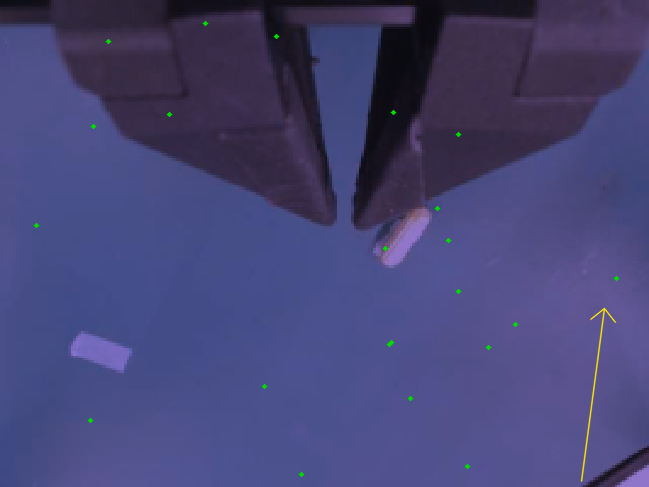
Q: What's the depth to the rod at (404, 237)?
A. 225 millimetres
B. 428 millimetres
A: A. 225 millimetres
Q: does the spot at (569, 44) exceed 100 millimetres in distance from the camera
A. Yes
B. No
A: B. No
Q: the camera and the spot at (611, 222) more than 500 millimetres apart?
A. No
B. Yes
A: A. No
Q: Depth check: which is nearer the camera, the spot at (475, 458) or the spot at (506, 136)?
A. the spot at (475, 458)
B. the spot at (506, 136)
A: B. the spot at (506, 136)
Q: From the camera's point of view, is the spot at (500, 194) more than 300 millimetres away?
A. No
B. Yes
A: A. No
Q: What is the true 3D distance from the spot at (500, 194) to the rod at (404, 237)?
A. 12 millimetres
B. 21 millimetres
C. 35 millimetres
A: C. 35 millimetres
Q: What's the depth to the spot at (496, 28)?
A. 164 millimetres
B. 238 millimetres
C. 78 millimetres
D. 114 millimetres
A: C. 78 millimetres
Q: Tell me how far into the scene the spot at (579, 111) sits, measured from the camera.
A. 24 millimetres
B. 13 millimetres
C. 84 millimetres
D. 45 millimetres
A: C. 84 millimetres
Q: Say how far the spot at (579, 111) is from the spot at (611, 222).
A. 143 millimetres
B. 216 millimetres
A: A. 143 millimetres
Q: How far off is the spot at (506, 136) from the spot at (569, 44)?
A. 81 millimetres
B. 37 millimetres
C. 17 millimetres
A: C. 17 millimetres
